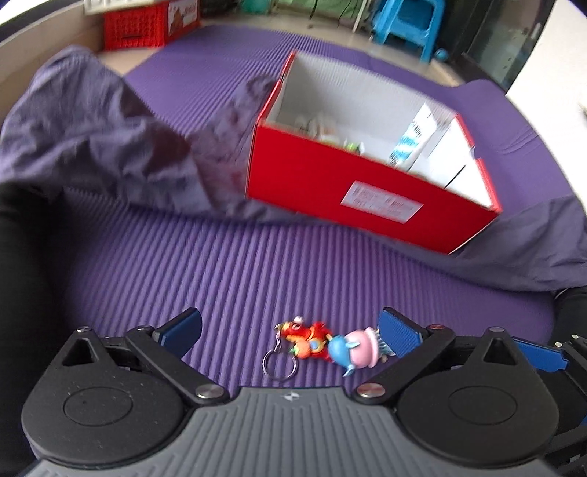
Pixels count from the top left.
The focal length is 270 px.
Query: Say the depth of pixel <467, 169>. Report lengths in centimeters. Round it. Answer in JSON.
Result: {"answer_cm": 32}
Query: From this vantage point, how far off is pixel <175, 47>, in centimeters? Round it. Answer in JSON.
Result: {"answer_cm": 59}
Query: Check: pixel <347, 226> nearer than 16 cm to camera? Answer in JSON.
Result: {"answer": false}
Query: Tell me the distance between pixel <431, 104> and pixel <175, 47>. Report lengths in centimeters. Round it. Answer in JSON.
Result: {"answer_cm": 70}
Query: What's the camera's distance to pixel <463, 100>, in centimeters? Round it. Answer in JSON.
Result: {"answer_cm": 79}
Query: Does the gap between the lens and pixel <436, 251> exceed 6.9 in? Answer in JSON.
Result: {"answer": true}
